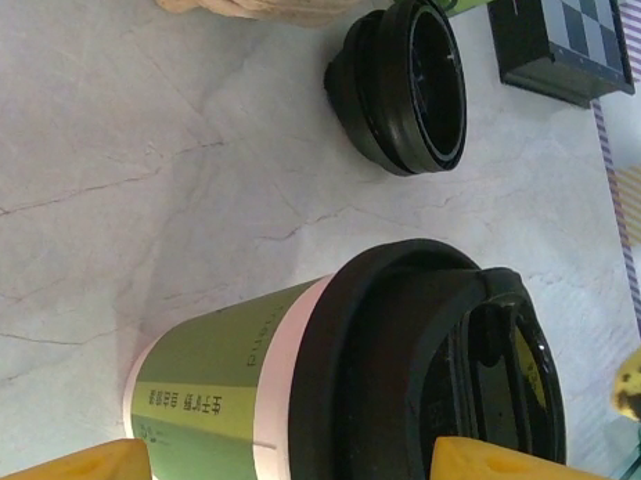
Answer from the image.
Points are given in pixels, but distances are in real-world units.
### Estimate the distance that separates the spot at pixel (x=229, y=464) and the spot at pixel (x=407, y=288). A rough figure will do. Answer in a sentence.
The spot at pixel (x=407, y=288) lies at a distance from the spot at pixel (x=229, y=464) of about 0.06 m.

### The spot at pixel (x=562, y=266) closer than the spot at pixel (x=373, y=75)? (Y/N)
N

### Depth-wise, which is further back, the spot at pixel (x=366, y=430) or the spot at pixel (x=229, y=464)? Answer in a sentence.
Between the spot at pixel (x=366, y=430) and the spot at pixel (x=229, y=464), the more distant from the lens is the spot at pixel (x=229, y=464).

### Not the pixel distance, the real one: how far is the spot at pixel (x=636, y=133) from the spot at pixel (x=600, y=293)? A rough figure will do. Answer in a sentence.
Taking depth into account, the spot at pixel (x=636, y=133) and the spot at pixel (x=600, y=293) are 0.22 m apart.

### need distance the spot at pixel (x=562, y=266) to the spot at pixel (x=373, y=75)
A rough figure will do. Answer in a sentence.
The spot at pixel (x=373, y=75) lies at a distance from the spot at pixel (x=562, y=266) of about 0.29 m.

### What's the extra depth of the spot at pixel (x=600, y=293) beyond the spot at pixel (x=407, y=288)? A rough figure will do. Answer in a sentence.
The depth gap between the spot at pixel (x=407, y=288) and the farther spot at pixel (x=600, y=293) is 0.40 m.

